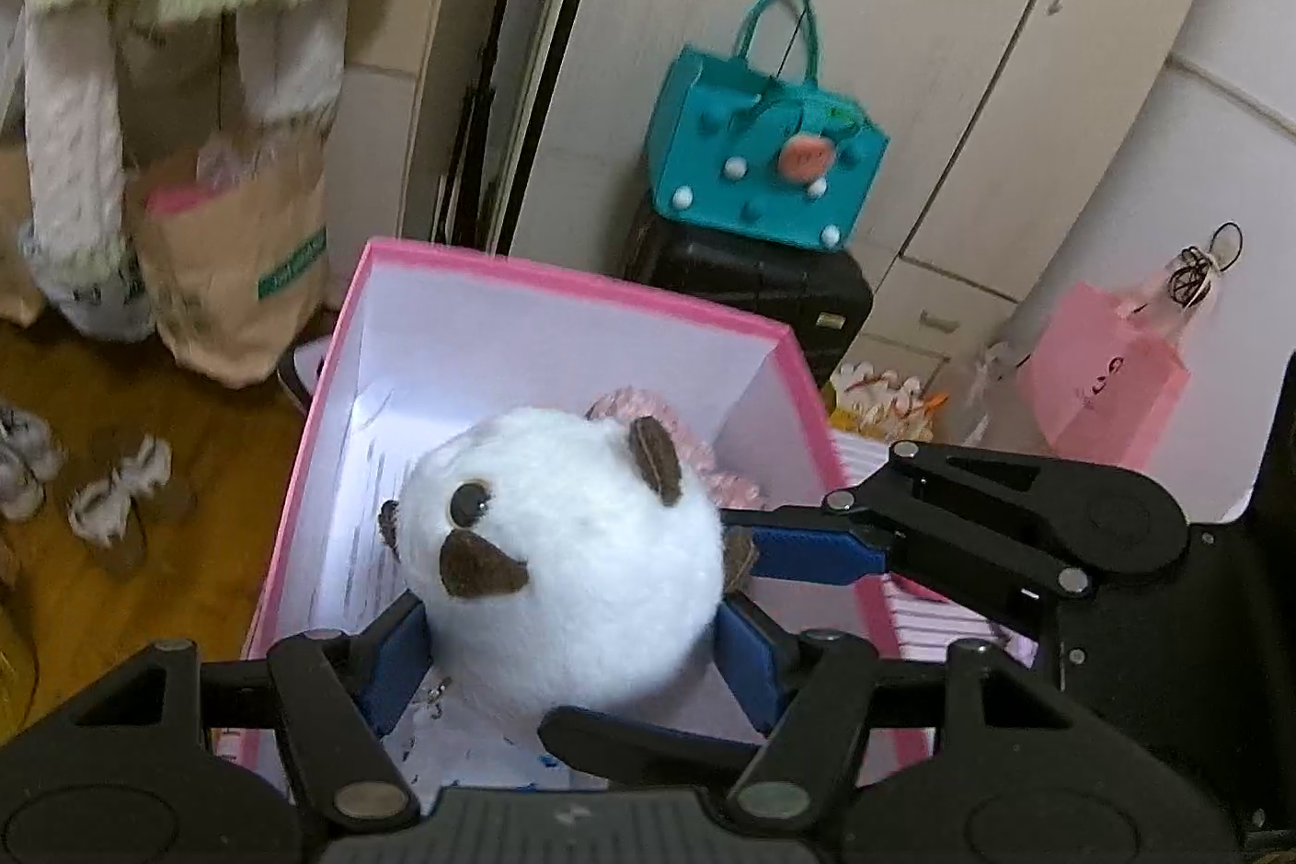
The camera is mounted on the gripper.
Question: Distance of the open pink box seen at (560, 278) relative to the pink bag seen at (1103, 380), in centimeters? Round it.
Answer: Close to 101 centimeters.

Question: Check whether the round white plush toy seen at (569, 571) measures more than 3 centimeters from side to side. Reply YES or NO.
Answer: YES

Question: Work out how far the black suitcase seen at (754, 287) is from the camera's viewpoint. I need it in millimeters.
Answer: It's roughly 866 millimeters from the lens.

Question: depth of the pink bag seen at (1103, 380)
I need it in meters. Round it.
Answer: Approximately 0.83 meters.

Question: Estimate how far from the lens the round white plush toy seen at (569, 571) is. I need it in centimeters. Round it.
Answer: 12 centimeters.

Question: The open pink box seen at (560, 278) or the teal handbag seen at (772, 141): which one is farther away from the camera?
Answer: The farther one is the teal handbag.

